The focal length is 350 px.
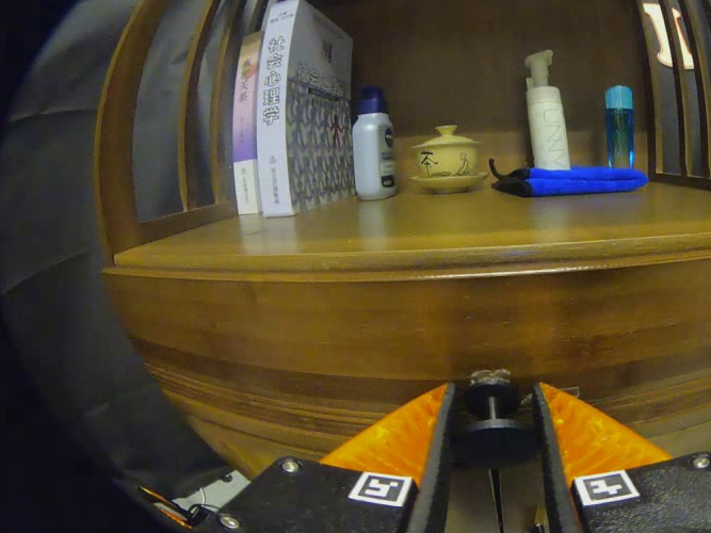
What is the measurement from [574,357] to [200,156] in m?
0.36

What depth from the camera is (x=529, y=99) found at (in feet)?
1.06

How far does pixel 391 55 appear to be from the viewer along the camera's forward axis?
1.379 ft

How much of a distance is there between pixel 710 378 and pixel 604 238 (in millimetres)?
115

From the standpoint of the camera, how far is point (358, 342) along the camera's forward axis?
0.510ft

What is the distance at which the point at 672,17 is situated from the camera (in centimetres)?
18.2

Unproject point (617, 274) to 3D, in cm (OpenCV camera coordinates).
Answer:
(10.2, 0.5, 11.0)

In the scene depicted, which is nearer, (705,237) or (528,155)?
(705,237)

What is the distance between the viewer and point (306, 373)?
17.2 cm

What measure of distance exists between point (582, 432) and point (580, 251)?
0.08 meters

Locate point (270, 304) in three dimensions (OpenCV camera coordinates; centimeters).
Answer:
(-4.3, 2.1, 16.6)

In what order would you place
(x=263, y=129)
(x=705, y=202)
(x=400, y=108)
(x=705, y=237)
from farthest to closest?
(x=400, y=108)
(x=263, y=129)
(x=705, y=202)
(x=705, y=237)

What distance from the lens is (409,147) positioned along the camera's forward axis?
0.46 m

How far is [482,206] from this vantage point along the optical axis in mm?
250

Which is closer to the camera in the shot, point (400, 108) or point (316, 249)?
point (316, 249)

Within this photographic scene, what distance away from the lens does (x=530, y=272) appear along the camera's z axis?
0.403 feet

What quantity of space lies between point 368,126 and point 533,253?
0.875 feet

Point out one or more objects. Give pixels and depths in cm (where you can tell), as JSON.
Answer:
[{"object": "white pump bottle", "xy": [546, 117], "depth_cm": 31.2}, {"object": "bench", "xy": [484, 228]}, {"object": "drawer", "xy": [484, 356], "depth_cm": 14.0}, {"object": "slim blue bottle", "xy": [618, 127], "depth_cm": 28.2}, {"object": "folded blue cloth", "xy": [571, 182], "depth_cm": 25.8}, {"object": "lidded cup", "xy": [448, 157], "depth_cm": 33.3}]
